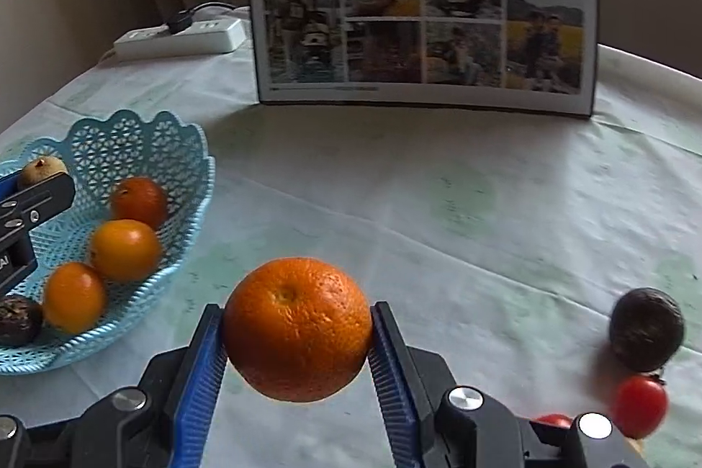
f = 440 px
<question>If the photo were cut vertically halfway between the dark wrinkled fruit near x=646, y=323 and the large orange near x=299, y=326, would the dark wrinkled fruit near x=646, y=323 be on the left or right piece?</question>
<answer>Right</answer>
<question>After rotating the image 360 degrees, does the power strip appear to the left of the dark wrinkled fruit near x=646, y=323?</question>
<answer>Yes</answer>
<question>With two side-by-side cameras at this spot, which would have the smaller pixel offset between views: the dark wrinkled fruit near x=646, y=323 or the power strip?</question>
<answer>The power strip</answer>
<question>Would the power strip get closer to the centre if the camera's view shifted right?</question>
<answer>No</answer>
